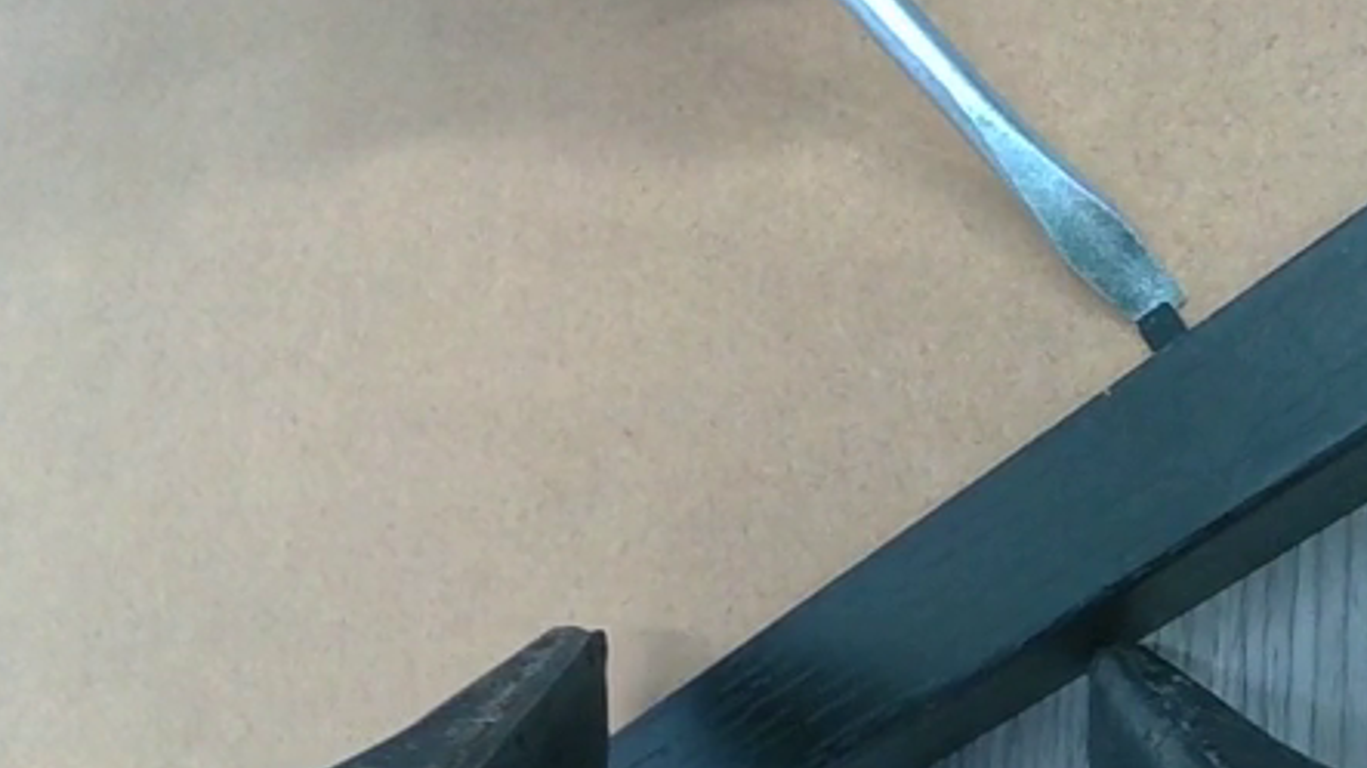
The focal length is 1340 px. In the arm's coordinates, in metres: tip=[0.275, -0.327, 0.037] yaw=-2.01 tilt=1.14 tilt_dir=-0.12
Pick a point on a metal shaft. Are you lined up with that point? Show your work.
Metal shaft: pixel (1093, 239)
Where the gripper would land if lowered straight down: (850, 668)
Offset right in the image ≈ 0.030 m
Offset up in the image ≈ 0.044 m
Image right, in the arm's axes = (cos(yaw), sin(yaw)) = (cos(-2.01), sin(-2.01)) = (-0.425, -0.905)
Image up, in the arm's axes = (-sin(yaw), cos(yaw)) = (0.905, -0.425)
Move = offset right × image right + offset up × image up = 0.030 × (-0.425, -0.905) + 0.044 × (0.905, -0.425) = (0.027, -0.046) m
Goal = tip + move = (0.275, -0.327) + (0.027, -0.046) = (0.302, -0.373) m
Distance to move = √(0.027² + (-0.046)²) = 0.053 m
Lined up (within 0.02 m)? 0.053 ≥ 0.02, so no
